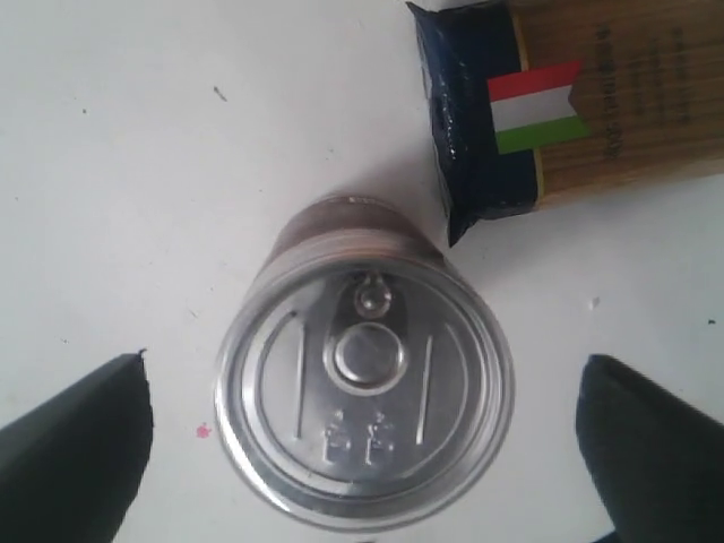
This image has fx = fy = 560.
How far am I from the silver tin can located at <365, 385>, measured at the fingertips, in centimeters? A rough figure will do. The gap is 2 centimeters.
